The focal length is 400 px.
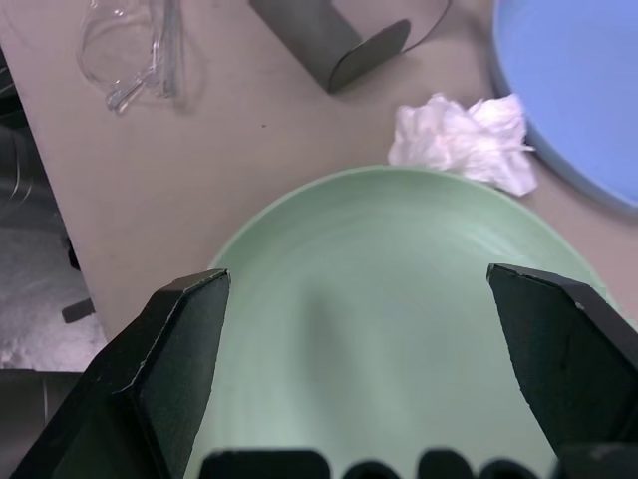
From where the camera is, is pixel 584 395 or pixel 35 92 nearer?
pixel 584 395

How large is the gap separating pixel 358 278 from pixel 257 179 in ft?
0.225

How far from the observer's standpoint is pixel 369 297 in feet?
0.577

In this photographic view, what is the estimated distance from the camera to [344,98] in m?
0.211

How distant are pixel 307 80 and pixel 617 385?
0.190 meters

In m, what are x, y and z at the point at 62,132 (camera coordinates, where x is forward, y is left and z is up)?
(0.192, 0.124, 0.052)

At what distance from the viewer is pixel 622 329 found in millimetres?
65

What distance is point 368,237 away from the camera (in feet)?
0.605

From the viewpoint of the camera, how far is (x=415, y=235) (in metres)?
0.186

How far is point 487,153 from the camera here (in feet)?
0.621

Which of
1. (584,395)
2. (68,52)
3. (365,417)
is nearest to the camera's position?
(584,395)

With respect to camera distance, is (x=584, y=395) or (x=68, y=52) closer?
(x=584, y=395)

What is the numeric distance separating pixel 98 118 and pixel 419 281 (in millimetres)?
176

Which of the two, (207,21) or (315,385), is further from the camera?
(207,21)

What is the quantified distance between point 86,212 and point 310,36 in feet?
0.446

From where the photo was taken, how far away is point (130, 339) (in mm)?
66

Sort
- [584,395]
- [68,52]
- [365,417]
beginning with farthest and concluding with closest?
1. [68,52]
2. [365,417]
3. [584,395]

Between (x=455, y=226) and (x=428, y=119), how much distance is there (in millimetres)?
53

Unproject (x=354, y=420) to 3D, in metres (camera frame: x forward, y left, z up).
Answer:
(0.161, -0.017, -0.074)

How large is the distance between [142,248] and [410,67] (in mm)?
173

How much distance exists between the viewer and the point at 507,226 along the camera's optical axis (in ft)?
0.598

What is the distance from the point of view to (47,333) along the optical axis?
2.678 ft

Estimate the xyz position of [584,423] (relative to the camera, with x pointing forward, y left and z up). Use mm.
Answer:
(68, -47, -32)
